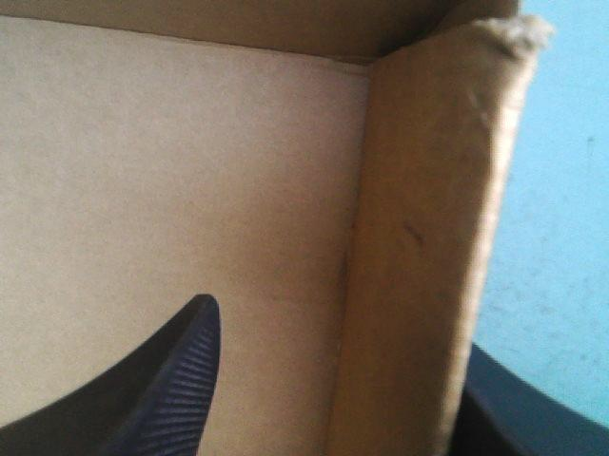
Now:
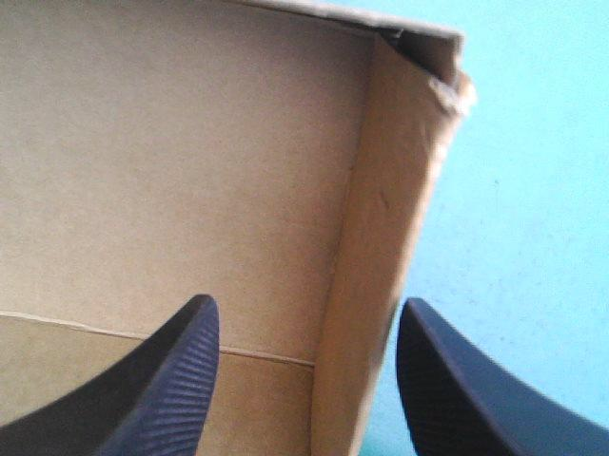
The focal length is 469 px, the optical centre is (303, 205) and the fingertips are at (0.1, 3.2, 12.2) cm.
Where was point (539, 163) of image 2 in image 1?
out of view
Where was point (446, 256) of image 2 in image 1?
[511, 249]
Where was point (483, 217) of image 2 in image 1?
[567, 191]
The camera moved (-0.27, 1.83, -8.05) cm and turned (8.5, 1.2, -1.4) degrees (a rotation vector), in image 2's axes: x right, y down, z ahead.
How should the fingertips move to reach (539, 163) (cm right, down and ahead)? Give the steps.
In image 1: out of view, so can't triangulate
Estimated depth ≈ 27.0 cm
Right of the camera ≈ 13.4 cm
Down from the camera ≈ -2.4 cm
From the fingertips = (right, down, depth) − fingertips = (13.4, -2.4, 27.0) − (0.1, 3.2, 12.2) = (13.3, -5.6, 14.8) cm
If I closed now, would that point be between the fingertips? no
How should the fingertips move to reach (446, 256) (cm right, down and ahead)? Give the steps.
In image 1: (511, 249)
Lens distortion: small
Corrected for the turn = (511, 249) rotated by (-8.5, -1.2, 1.4) degrees = (503, 325)
Disparity in y = 325 − 256 = 69 px
Pixels from centre = 325 − 205 = 120 px
Depth = (focal length × move down − pixels from centre × move ahead) / disparity = (469 × 1.83 − 120 × (-8.05)) / 69 = (858.27 − (-966)) / 69 = 1824.27 / 69 = 26.4 cm
Right of the camera = (x − centre x) × depth / focal length = (446 − 303) × 26.4 / 469 = 8.0 cm
Down from the camera = (y − centre y) × depth / focal length = (256 − 205) × 26.4 / 469 = 2.9 cm
From the fingertips = (right, down, depth) − fingertips = (8.0, 2.9, 26.4) − (0.1, 3.2, 12.2) = (7.9, -0.3, 14.2) cm
If I closed now, would that point be between the fingertips? no
